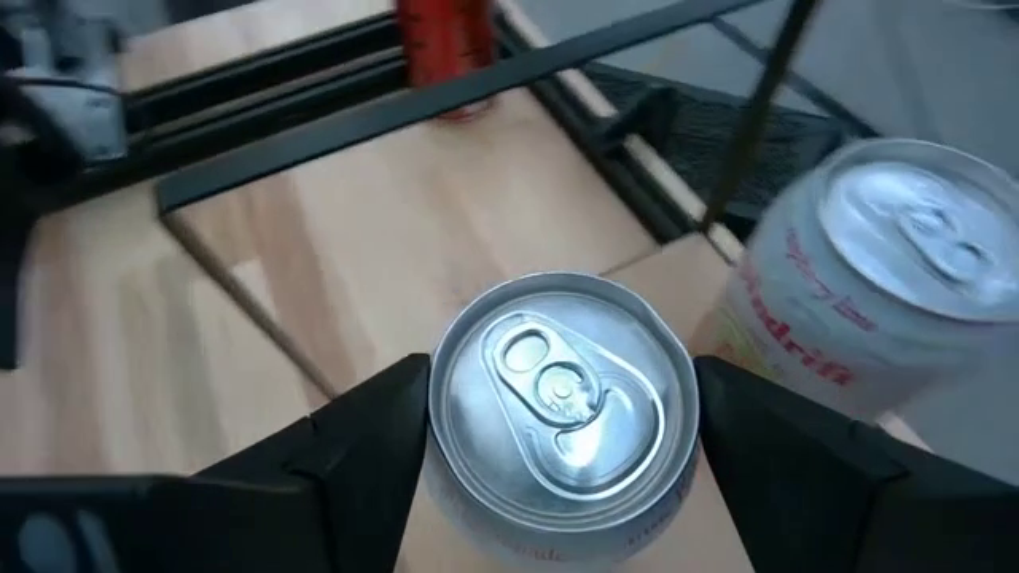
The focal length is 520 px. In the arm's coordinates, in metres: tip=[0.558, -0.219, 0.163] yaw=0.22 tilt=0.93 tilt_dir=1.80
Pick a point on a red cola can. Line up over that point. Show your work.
Red cola can: at (448, 31)
Going straight down, the gripper lands at: (565, 377)
Error right in the picture ≈ -0.056 m
Error up in the picture ≈ 0.278 m
Picture right, in the arm's axes = (cos(yaw), sin(yaw)) = (cos(0.22), sin(0.22)) = (0.976, 0.218)
Picture up, in the arm's axes = (-sin(yaw), cos(yaw)) = (-0.218, 0.976)
Move = error right · picture right + error up · picture up = -0.056 · (0.976, 0.218) + 0.278 · (-0.218, 0.976) = (-0.115, 0.259) m
Target = tip + move = (0.558, -0.219) + (-0.115, 0.259) = (0.443, 0.040) m
Length of the move = √((-0.115)² + 0.259²) = 0.283 m
Lined up already (within 0.02 m)? 0.283 ≥ 0.02, so no
